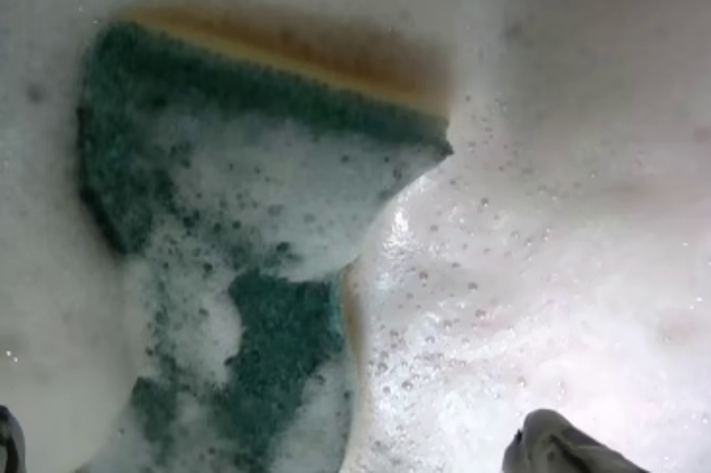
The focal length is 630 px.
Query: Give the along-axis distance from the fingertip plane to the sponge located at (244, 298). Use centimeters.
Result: 6.2 centimeters.
